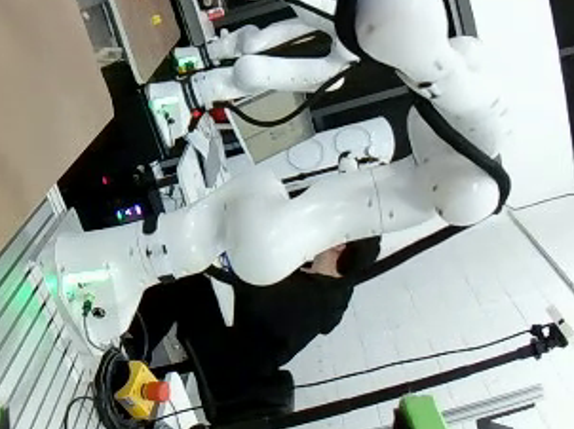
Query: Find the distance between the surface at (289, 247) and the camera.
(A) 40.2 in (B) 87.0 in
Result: (A) 40.2 in
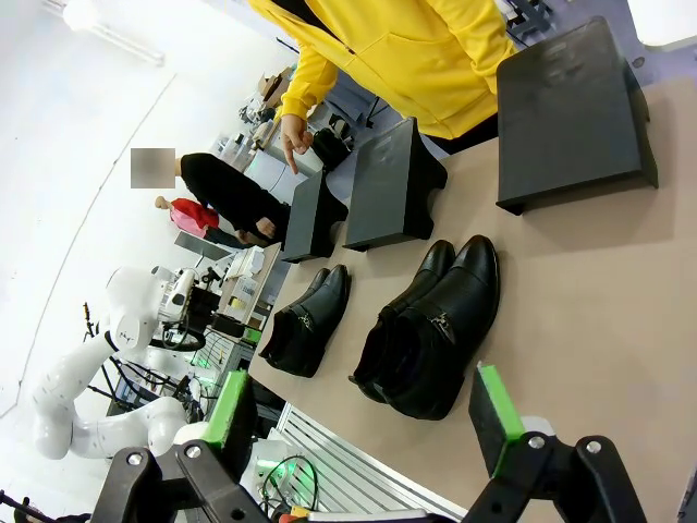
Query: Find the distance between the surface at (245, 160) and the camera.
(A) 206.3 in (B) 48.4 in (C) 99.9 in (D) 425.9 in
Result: (A) 206.3 in
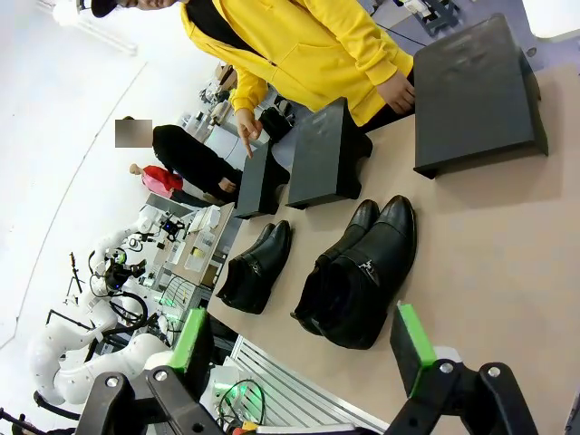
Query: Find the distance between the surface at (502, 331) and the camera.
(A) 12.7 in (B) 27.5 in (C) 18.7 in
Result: (A) 12.7 in
